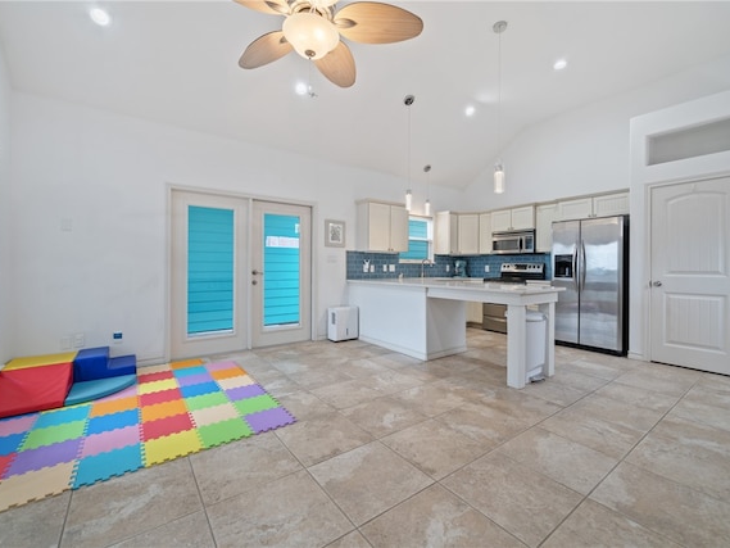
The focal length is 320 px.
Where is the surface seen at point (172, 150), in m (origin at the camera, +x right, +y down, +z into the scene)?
(-2.32, -1.49, 3.91)

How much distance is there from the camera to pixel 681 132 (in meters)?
3.92

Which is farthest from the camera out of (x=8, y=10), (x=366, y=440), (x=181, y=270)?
(x=181, y=270)

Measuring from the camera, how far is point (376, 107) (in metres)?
4.45

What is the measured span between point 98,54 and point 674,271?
6.43 metres

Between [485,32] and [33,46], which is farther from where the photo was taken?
[485,32]

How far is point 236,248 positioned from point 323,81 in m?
2.39

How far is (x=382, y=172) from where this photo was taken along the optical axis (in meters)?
5.76

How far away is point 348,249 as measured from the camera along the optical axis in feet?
17.5

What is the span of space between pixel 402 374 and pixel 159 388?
236cm

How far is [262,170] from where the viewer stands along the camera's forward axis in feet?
14.9

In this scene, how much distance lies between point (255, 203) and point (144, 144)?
138 centimetres

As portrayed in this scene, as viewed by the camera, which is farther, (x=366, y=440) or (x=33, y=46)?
(x=33, y=46)

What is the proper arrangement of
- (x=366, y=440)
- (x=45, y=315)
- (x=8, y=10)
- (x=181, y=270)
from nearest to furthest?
1. (x=366, y=440)
2. (x=8, y=10)
3. (x=45, y=315)
4. (x=181, y=270)

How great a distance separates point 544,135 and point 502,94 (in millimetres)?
1405

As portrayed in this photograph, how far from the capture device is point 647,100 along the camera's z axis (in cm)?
436

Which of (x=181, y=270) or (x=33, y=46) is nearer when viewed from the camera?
(x=33, y=46)

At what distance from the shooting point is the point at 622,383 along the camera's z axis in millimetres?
3132

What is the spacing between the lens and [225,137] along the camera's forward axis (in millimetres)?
4248

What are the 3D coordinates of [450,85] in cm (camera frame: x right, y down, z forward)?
(117, -258, 436)

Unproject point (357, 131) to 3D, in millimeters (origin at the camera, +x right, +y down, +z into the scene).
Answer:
(-112, -2115, 4763)

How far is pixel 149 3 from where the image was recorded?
2795 mm

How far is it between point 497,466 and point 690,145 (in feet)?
15.5
